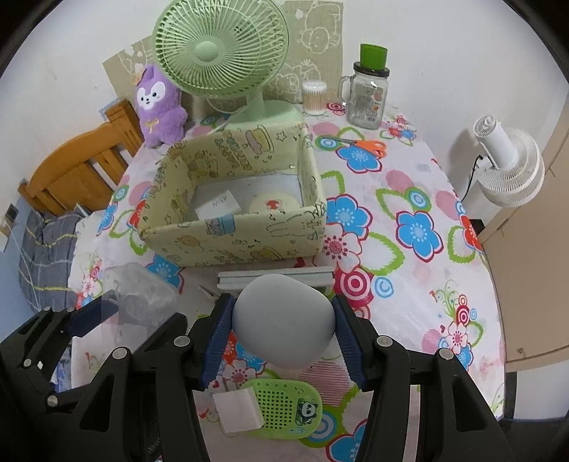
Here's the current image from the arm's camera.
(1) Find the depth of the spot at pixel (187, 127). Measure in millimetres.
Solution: Roughly 476 millimetres.
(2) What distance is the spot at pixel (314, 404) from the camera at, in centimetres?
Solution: Roughly 18.0 centimetres.
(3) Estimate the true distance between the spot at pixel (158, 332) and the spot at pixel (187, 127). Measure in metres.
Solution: Roughly 0.544 metres.
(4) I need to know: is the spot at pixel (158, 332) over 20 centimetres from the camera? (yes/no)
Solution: No.
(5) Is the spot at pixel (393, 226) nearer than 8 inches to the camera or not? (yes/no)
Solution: No.
